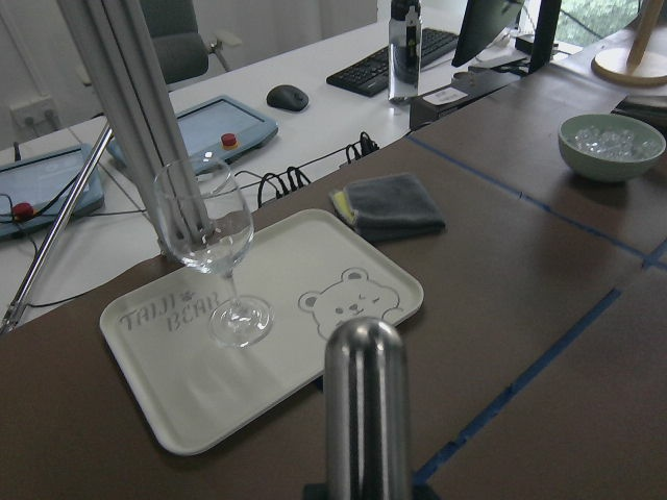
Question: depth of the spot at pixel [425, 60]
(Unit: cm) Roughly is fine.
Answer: 121 cm

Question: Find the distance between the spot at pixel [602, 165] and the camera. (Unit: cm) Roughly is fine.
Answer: 64 cm

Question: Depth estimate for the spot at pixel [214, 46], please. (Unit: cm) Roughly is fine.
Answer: 193 cm

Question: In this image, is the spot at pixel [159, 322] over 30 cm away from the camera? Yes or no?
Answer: yes

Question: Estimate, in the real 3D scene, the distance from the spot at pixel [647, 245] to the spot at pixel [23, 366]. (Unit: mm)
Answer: 718 mm

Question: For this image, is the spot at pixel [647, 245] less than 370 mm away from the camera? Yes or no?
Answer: no

